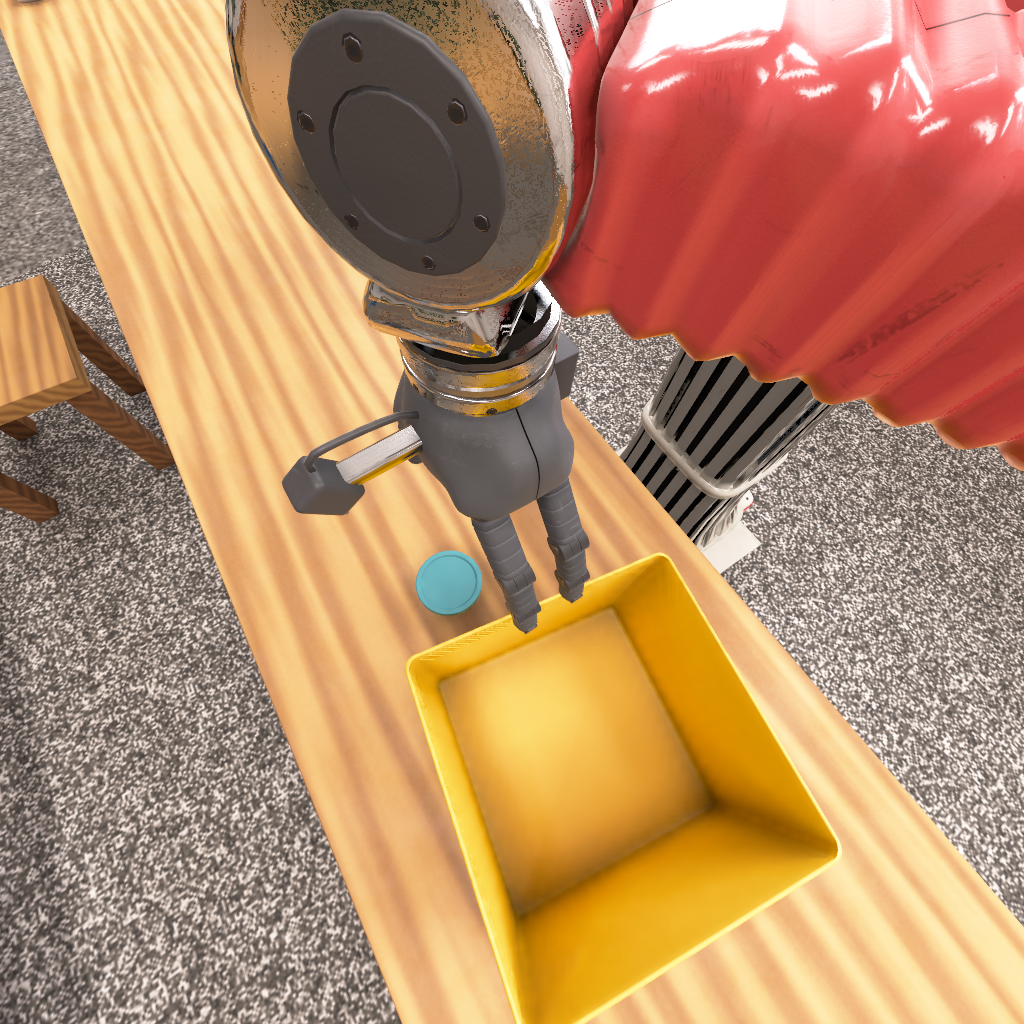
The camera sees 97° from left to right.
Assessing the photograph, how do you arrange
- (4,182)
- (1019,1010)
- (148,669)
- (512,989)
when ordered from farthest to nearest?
(4,182) > (148,669) > (1019,1010) > (512,989)

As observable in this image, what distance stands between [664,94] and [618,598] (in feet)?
1.485

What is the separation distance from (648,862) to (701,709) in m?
0.137

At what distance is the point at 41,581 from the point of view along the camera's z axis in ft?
4.384

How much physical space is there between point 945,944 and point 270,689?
0.678 metres

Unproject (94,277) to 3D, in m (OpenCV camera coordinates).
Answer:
(-1.732, -0.973, 1.870)

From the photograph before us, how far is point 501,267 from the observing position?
0.100 meters

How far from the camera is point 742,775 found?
0.369 m

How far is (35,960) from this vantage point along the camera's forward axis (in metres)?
0.989

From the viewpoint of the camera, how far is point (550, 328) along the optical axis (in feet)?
0.506

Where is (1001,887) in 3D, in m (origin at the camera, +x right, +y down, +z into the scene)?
(1.200, 0.921, 1.105)

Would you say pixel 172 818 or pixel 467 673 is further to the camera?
pixel 172 818

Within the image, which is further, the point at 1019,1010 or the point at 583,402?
the point at 583,402

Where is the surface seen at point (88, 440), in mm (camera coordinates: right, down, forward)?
(-1450, -245, 1543)

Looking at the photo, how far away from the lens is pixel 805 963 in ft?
1.300

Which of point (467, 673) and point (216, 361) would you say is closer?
point (467, 673)

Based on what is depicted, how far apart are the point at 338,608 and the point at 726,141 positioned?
525 millimetres

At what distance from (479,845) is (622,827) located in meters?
0.165

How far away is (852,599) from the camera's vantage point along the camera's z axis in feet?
4.593

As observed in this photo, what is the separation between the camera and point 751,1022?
1.243ft

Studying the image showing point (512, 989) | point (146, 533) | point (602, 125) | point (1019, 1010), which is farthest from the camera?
point (146, 533)

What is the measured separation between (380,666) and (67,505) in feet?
5.268

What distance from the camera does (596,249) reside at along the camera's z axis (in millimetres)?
95
